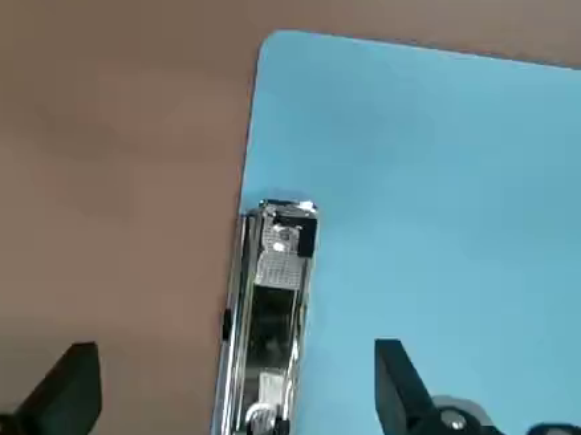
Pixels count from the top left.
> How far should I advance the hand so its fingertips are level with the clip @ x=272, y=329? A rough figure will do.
Something like 3 centimeters.
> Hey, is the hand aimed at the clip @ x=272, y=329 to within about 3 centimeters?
Yes
